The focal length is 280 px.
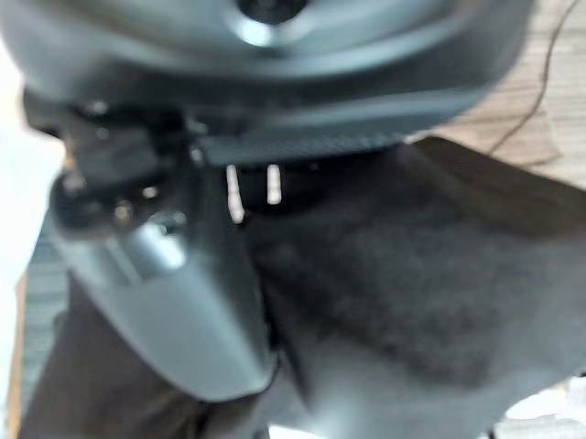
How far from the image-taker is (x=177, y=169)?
0.07m

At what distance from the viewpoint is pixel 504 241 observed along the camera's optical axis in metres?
0.12

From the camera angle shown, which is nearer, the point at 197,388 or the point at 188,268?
the point at 188,268

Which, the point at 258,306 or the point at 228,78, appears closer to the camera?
the point at 228,78

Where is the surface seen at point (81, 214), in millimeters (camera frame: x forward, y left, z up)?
(64, 49, 3)

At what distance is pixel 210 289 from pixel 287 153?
5.0cm

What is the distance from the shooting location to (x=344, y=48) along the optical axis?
0.06m

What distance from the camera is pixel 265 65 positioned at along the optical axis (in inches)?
2.40

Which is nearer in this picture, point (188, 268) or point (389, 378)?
point (188, 268)

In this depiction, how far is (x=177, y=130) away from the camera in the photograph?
7.0 centimetres

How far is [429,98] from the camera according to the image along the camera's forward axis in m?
0.07

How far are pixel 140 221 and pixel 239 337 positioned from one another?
2.02 inches

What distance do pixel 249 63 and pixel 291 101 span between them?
12 mm

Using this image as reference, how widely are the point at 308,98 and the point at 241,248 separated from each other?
0.05m

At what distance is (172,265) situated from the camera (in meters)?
0.07

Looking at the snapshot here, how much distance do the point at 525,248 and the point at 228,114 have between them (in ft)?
0.46

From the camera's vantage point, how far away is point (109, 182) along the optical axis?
64 millimetres

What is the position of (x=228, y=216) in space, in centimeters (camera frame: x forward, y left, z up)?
(8.3, 1.9, 0.4)

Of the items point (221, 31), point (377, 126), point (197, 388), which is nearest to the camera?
point (221, 31)

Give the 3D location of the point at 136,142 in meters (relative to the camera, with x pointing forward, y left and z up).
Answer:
(0.060, 0.034, 0.019)

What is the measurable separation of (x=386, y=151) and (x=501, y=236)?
0.212 feet

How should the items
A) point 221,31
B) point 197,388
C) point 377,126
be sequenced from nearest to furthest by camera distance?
point 221,31 → point 377,126 → point 197,388

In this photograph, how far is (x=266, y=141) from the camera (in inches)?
3.04
